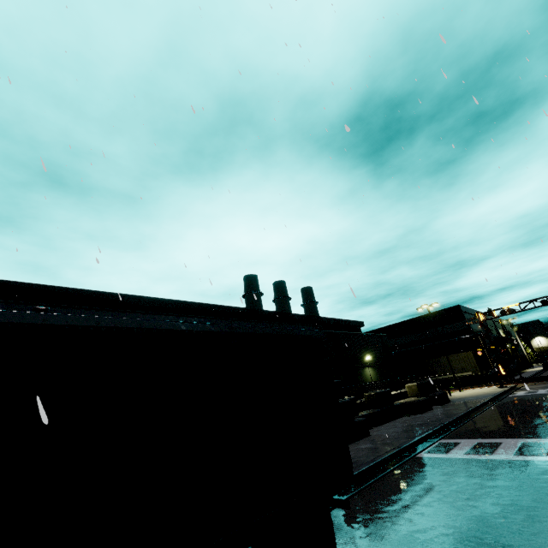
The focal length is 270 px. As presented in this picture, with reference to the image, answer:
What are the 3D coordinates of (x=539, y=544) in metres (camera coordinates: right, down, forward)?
(4.27, 4.34, 4.40)

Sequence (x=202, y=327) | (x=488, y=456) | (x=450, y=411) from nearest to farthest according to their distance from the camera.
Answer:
(x=202, y=327), (x=488, y=456), (x=450, y=411)

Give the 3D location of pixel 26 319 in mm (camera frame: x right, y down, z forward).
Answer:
(-2606, 482, 2881)

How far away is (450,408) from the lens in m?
19.1

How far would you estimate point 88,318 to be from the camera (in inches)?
128

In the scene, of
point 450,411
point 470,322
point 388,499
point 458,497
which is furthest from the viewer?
point 470,322

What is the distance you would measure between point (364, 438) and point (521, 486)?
7.74 metres

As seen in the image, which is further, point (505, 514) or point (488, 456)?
point (488, 456)

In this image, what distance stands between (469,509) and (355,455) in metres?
5.17

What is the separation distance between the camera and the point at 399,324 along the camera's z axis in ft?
153

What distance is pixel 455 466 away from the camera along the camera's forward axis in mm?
8500

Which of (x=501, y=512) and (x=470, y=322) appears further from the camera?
(x=470, y=322)

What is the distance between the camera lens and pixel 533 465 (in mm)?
7594

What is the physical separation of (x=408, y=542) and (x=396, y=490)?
107 inches

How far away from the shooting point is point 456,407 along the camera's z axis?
19062 millimetres

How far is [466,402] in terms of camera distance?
67.2ft

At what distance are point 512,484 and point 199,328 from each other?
8517mm

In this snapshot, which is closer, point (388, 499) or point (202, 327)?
point (202, 327)

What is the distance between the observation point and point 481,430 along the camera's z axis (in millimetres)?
12531

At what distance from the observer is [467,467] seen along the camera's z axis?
27.1 ft

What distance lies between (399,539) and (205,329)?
5421mm

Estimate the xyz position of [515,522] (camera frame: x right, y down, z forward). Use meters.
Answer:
(4.47, 4.61, 5.08)

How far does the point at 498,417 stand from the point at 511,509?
12.1m
